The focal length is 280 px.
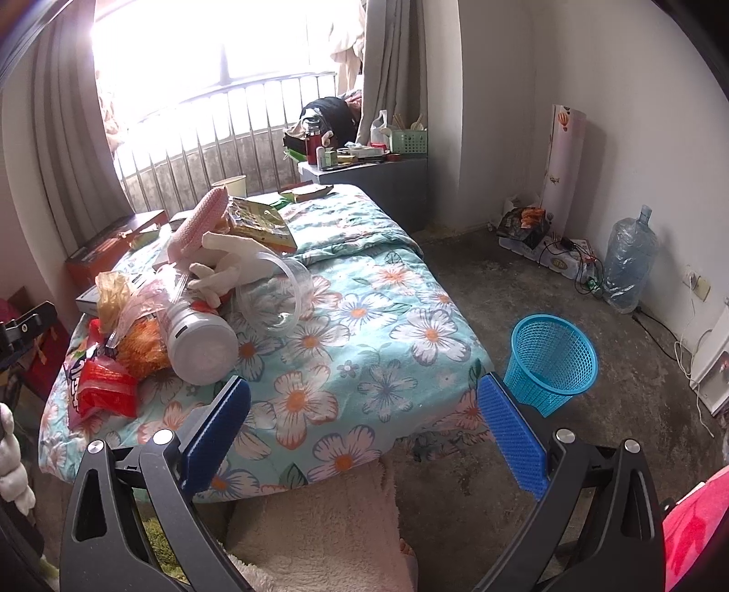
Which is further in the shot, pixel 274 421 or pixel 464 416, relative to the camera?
pixel 464 416

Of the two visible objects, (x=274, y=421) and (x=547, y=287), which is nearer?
(x=274, y=421)

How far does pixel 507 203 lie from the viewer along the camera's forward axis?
1401 mm

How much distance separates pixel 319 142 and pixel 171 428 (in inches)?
52.85

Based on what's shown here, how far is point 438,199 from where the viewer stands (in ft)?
4.72

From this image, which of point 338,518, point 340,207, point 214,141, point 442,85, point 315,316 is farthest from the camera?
point 214,141

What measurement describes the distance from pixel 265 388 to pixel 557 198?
150.9 centimetres

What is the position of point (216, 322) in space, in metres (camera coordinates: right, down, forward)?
(-0.119, 0.018, 0.209)

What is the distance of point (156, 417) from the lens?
0.20 metres

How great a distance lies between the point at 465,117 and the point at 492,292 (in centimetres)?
83.1

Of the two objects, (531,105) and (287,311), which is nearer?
(287,311)

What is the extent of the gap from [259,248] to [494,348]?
82.3 centimetres

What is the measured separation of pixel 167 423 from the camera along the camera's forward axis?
193 mm

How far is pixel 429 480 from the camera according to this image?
22.07 inches

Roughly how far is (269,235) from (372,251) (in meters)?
0.15

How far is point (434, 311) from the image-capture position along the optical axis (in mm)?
292

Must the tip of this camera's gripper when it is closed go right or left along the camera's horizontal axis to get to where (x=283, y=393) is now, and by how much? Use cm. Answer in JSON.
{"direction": "left", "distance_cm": 6.8}

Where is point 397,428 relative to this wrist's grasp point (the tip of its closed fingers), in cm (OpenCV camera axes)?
(2.8, 6.9, 8.5)

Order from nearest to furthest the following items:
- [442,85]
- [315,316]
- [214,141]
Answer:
[315,316], [442,85], [214,141]

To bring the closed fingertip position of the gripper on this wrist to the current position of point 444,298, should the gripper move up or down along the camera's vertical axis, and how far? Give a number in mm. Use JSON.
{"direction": "up", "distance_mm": 39}

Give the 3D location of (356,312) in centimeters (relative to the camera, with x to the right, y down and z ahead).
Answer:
(-0.5, 1.2, 29.7)

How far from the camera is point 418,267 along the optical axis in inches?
14.35

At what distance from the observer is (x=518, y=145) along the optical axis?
1.24 metres

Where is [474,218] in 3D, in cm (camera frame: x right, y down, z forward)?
(63.3, -46.0, 143.7)

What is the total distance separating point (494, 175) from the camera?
51.36 inches

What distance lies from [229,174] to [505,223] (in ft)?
7.03

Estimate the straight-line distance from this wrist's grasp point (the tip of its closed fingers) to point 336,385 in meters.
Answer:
0.10
